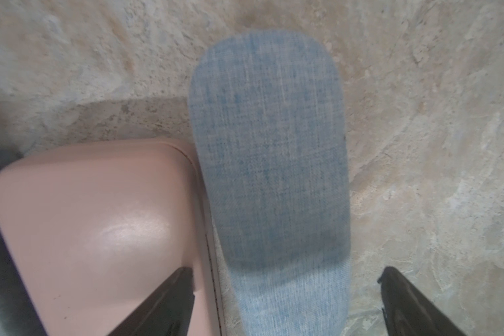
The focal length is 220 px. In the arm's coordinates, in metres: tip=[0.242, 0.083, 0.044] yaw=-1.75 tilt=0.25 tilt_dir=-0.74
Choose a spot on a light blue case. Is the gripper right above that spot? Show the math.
Light blue case: pixel (268, 144)
Where the gripper would land: (285, 272)
Gap right in the image ≈ -0.008 m
Gap up in the image ≈ 0.053 m
Image right, in the arm's axes = (cos(yaw), sin(yaw)) = (cos(-1.75), sin(-1.75)) = (-0.178, -0.984)
Image up, in the arm's axes = (-sin(yaw), cos(yaw)) = (0.984, -0.178)
Move = gap right × image right + gap up × image up = -0.008 × (-0.178, -0.984) + 0.053 × (0.984, -0.178) = (0.054, -0.002) m
Target = tip + move = (0.242, 0.083) + (0.054, -0.002) = (0.296, 0.081) m
Length of the move = √(0.054² + (-0.002)²) = 0.054 m
Lined up (within 0.02 m)? 0.054 ≥ 0.02, so no
